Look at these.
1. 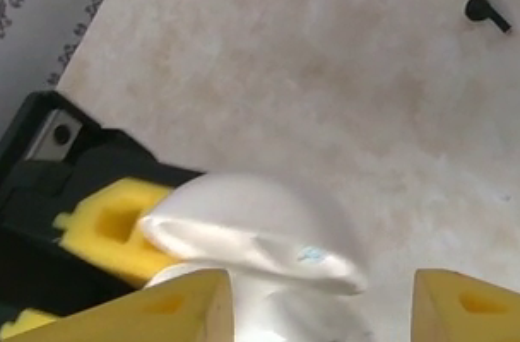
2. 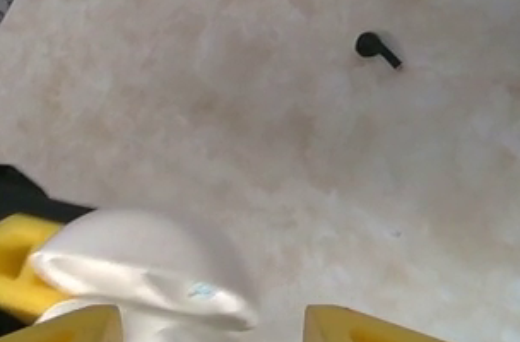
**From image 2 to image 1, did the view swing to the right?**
no

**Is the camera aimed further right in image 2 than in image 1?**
yes

